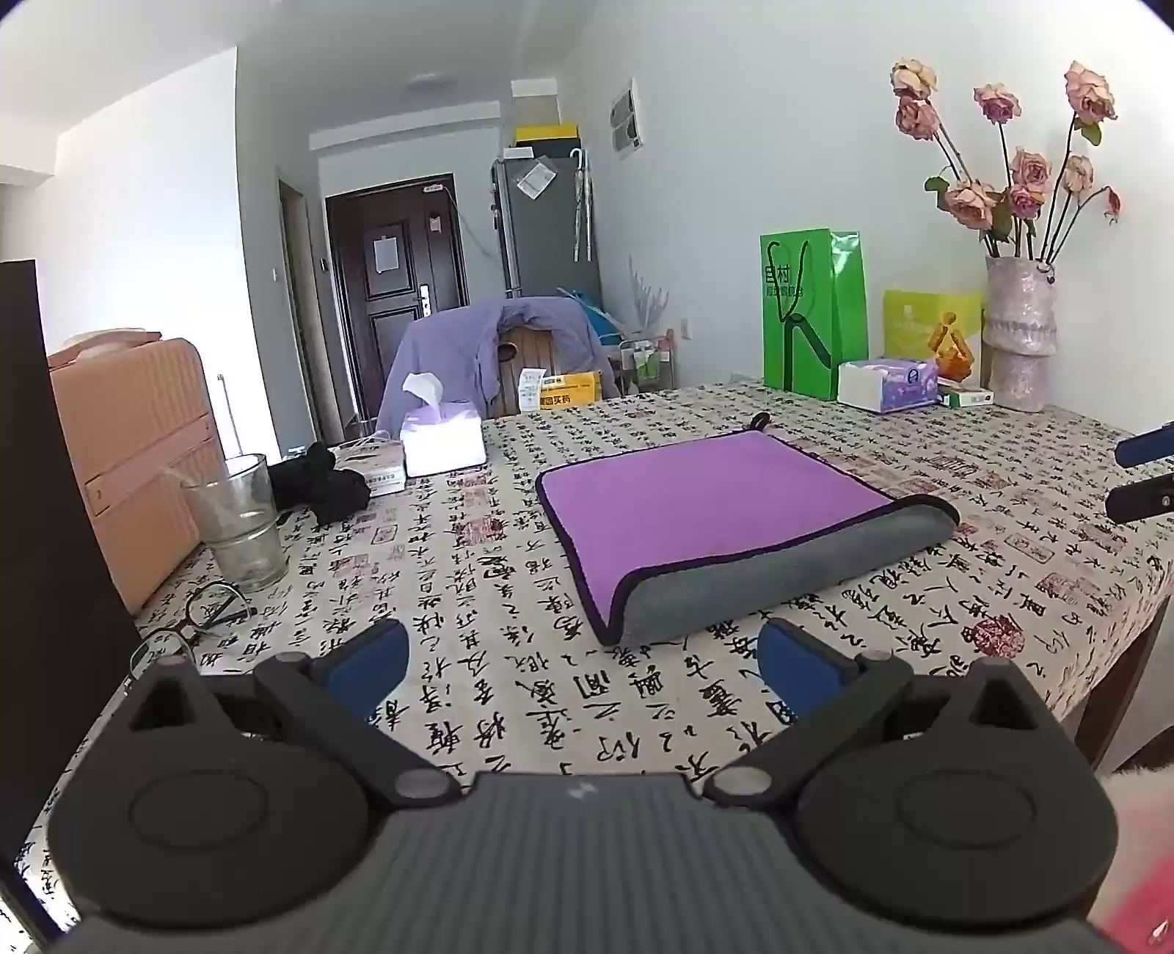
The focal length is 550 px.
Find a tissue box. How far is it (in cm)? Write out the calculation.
Position in the image: (442, 439)
Edge pixels: (402, 444), (482, 430)
Size in the image = √((482 - 402)² + (444 - 430)²) = 81 px
Actual size ≈ 10.0 cm
Depth = focal length × actual size / size in the image = 550 × 10.0 / 81 = 67.9 cm
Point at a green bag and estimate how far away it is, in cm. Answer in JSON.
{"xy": [813, 273], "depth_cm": 77.0}
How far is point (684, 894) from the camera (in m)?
0.04
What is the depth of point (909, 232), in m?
0.91
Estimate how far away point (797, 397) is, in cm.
84.1
